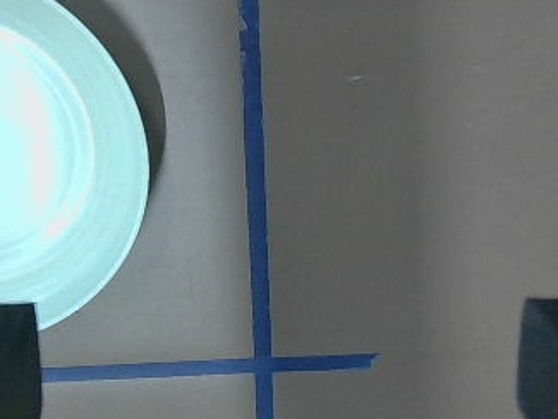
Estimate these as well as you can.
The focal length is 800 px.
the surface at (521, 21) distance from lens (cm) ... 38.3
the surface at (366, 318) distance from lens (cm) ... 44.9
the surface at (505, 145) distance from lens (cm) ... 41.0
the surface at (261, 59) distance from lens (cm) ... 38.3
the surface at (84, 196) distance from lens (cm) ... 39.8
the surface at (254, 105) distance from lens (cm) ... 39.3
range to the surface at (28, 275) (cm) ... 41.3
